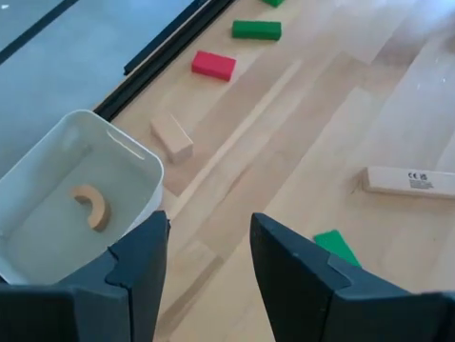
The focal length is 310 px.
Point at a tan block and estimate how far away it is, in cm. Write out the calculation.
Position in the image: (172, 138)
Opposite edges: (158, 115), (186, 158)
Span in pixels = sqrt((186 - 158)^2 + (158 - 115)^2) = 51 px
Physical span: about 6.8 cm
Distance = focal length * physical span / span in pixels = 310 * 6.8 / 51 = 41.3 cm
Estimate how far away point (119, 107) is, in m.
0.443
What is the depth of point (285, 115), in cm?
43.5
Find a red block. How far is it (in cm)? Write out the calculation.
Position in the image: (213, 64)
Opposite edges: (193, 59), (232, 70)
Span in pixels = sqrt((232 - 193)^2 + (70 - 59)^2) = 41 px
Physical span: about 6.1 cm
Distance = focal length * physical span / span in pixels = 310 * 6.1 / 41 = 46.1 cm
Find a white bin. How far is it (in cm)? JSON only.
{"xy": [65, 204], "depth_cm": 39.3}
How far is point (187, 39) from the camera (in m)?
0.483
